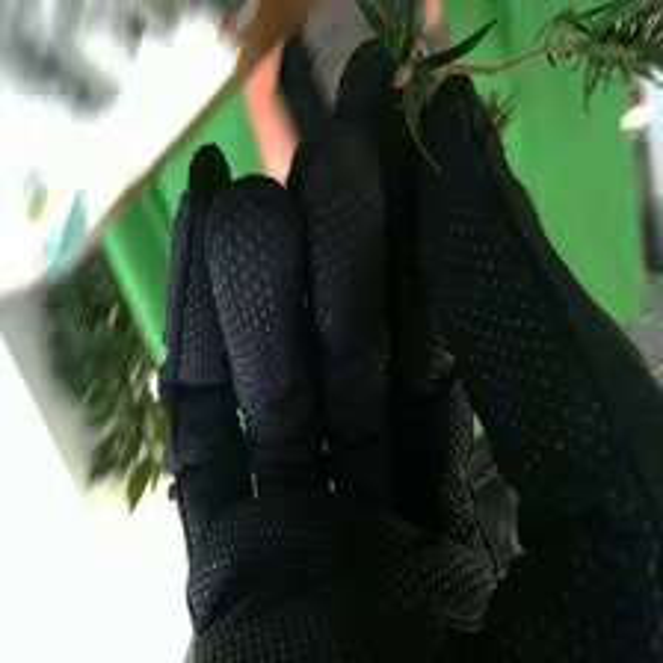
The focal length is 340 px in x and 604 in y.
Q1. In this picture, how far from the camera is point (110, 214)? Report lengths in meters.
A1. 0.404 m

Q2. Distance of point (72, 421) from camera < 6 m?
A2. yes

